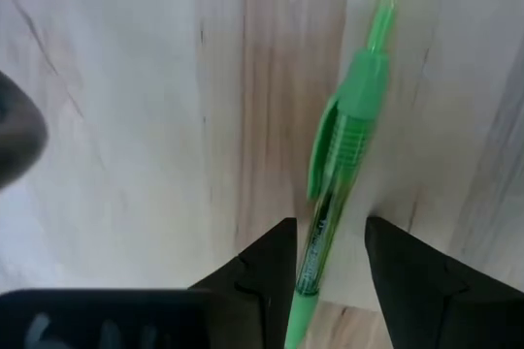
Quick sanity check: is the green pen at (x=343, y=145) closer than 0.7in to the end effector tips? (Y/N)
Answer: N
